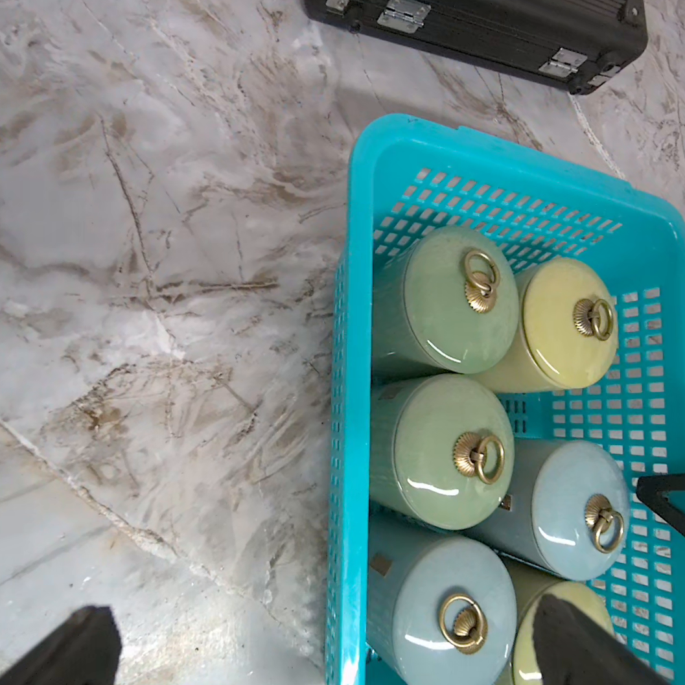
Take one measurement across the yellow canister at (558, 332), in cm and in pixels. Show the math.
Physical span ~ 8.3 cm
Edge pixels: (533, 391), (587, 265)
Span in pixels = sqrt((587 - 533)**2 + (391 - 265)**2) = 137 px
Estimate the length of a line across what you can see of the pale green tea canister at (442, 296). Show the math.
Physical span ~ 7.4 cm
Edge pixels: (437, 230), (448, 370)
Span in pixels = sqrt((448 - 437)**2 + (370 - 230)**2) = 140 px
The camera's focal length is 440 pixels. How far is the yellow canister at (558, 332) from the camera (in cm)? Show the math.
Depth = focal length * physical span / span in pixels = 440 * 8.3 / 137 = 26.7 cm
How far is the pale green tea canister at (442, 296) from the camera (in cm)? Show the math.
Depth = focal length * physical span / span in pixels = 440 * 7.4 / 140 = 23.3 cm
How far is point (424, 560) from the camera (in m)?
0.228
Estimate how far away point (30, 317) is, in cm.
24.3
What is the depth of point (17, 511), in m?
0.235
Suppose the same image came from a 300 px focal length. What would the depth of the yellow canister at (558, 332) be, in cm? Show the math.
Depth = focal length * physical span / span in pixels = 300 * 8.3 / 137 = 18.2 cm
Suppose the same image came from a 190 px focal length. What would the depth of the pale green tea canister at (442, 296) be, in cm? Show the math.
Depth = focal length * physical span / span in pixels = 190 * 7.4 / 140 = 10.0 cm
